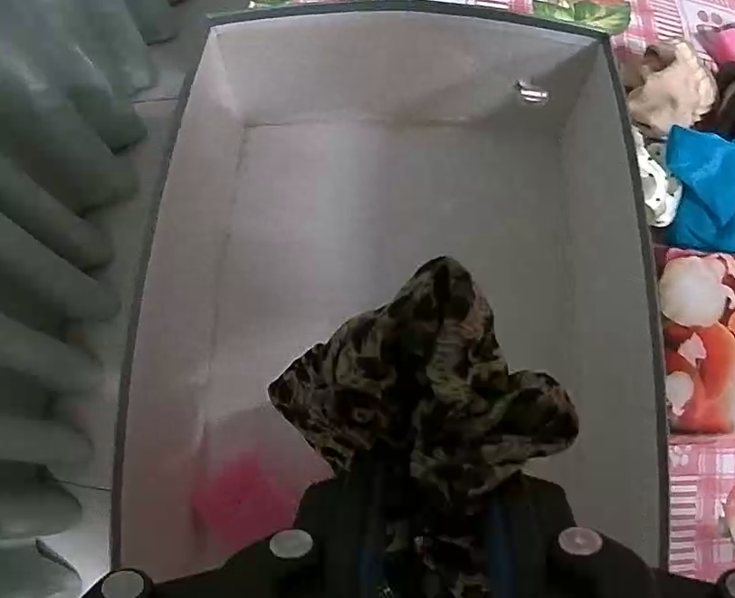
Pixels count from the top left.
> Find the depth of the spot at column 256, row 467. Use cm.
27.0 cm.
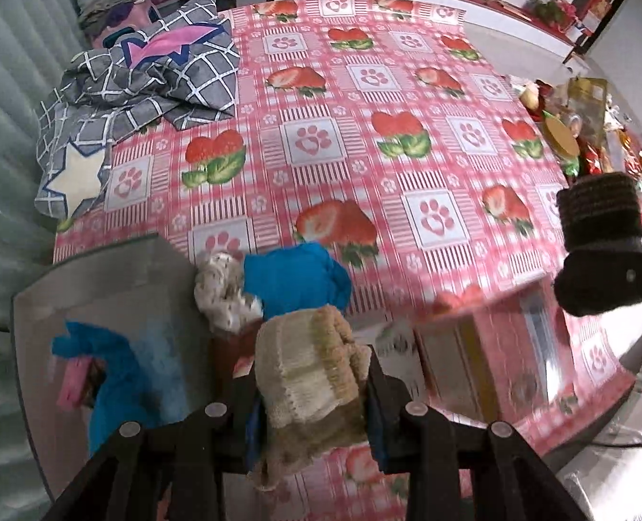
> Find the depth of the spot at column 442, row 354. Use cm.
18.4 cm.
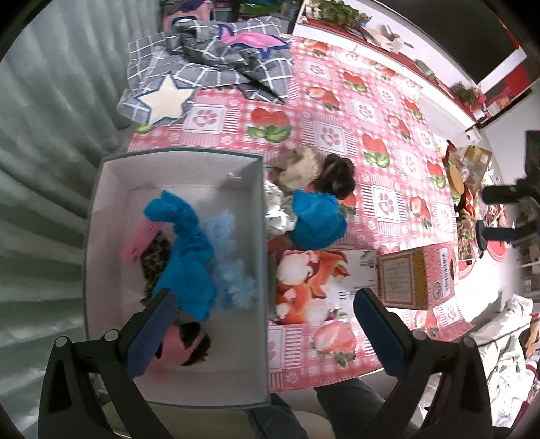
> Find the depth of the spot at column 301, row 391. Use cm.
71.4 cm.
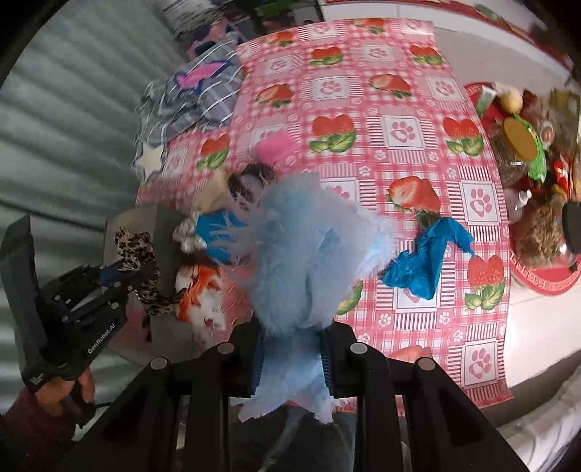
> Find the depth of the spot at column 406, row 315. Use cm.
28.0 cm.
